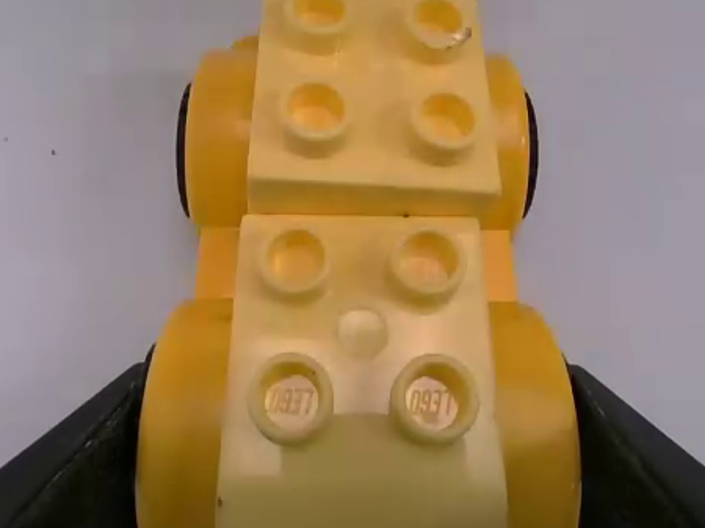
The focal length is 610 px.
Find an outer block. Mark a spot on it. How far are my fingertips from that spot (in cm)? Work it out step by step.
Where the fingertips would meet: pixel (350, 401), depth ≈ 9.5 cm
Outer block: pixel (336, 464), depth ≈ 6.7 cm
Ahead = object depth − fingertip depth = 6.7 − 9.5 = -2.8 cm
Right of the fingertips ≈ -0.2 cm
Down from the fingertips ≈ -0.3 cm
Straight-line distance = √(ahead² + right² + down²) = √((-2.8)² + (-0.2)² + (-0.3)²) = 2.8 cm
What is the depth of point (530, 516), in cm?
7.2
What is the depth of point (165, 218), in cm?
12.4
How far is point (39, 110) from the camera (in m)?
0.136
